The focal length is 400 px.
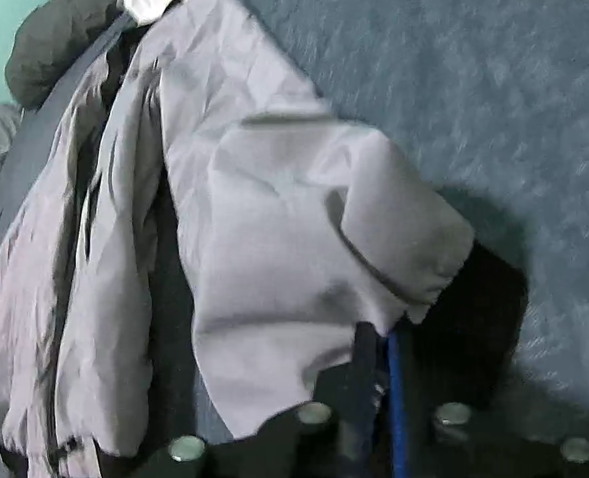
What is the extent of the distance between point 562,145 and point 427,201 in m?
0.097

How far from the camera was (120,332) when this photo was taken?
24.8 centimetres

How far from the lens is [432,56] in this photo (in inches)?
9.58

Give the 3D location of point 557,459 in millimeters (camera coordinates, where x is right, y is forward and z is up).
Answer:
(49, 58, -44)

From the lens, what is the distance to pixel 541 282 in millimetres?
146

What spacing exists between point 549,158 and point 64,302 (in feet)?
1.520

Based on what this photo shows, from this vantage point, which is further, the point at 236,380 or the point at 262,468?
the point at 236,380

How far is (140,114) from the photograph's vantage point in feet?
1.163

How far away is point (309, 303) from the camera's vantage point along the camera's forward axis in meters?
0.137

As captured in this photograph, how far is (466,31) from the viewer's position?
0.235 metres

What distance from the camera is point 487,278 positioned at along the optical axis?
0.157m

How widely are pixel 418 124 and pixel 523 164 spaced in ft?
0.240

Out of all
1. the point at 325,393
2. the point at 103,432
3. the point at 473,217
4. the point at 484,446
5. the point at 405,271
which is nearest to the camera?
the point at 484,446

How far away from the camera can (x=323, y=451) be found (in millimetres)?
76

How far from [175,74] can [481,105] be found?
298mm

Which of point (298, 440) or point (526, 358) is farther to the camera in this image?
point (526, 358)

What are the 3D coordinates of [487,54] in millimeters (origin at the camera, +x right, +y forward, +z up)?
(117, 215, 119)

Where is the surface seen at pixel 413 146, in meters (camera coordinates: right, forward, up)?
(0.067, 0.221, 0.054)

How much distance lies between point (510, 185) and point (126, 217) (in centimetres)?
25.7

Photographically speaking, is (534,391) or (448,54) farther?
(448,54)

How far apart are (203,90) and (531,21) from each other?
279 mm

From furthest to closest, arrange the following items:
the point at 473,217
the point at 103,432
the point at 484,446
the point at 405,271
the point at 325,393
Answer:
the point at 103,432, the point at 473,217, the point at 405,271, the point at 325,393, the point at 484,446

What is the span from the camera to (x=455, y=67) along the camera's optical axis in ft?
0.745
